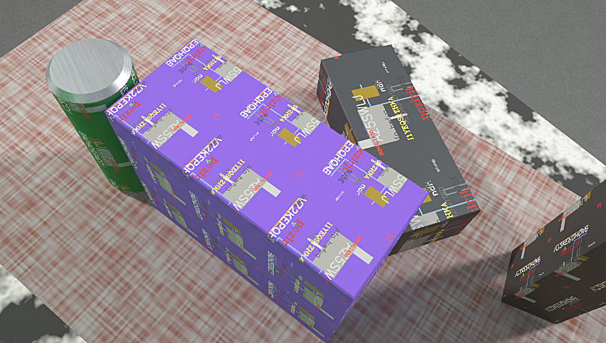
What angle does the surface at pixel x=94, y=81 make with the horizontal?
0 degrees
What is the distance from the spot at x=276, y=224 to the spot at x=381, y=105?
18.8 centimetres
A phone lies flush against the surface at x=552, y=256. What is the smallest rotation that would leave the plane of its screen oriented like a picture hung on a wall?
0 degrees
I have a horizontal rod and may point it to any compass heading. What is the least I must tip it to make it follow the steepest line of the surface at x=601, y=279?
90 degrees
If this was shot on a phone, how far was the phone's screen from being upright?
61 degrees
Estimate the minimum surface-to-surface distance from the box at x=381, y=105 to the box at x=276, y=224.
0.8 centimetres
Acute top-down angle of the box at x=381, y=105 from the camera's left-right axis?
72 degrees
